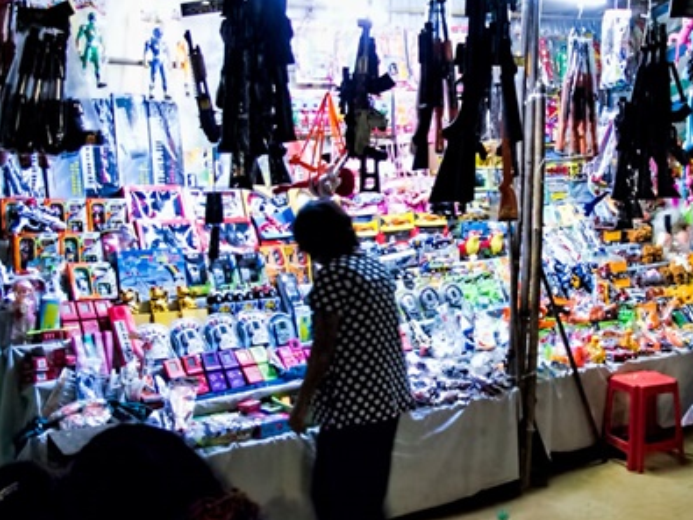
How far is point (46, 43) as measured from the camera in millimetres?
3991

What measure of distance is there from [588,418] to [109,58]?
4097mm

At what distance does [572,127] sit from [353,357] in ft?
10.7

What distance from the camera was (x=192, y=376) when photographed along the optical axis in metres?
4.61

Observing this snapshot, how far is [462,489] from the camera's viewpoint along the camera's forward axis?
4.59 meters

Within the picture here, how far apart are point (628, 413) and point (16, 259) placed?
3916mm

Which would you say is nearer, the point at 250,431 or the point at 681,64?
the point at 250,431

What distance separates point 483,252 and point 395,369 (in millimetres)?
3109

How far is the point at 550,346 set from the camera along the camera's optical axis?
218 inches

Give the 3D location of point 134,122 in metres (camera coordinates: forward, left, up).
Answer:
(5.72, 1.44, 0.94)

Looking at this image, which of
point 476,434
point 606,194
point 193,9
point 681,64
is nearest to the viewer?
point 193,9

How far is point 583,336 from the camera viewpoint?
577 centimetres

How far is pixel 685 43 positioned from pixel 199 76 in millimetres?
4517

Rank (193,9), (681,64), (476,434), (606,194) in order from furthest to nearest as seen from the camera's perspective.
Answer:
(681,64) → (606,194) → (476,434) → (193,9)

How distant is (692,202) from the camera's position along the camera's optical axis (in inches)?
282

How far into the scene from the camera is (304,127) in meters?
5.97

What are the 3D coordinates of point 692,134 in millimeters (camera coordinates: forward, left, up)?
(6580, -2913, 1060)

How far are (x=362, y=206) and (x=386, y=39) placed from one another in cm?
138

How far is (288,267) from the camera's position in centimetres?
548

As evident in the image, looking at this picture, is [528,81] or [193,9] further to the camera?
[528,81]

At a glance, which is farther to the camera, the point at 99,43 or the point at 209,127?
the point at 99,43

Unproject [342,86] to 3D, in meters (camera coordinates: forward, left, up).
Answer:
(4.62, 0.02, 0.98)

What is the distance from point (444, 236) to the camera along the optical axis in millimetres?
6282
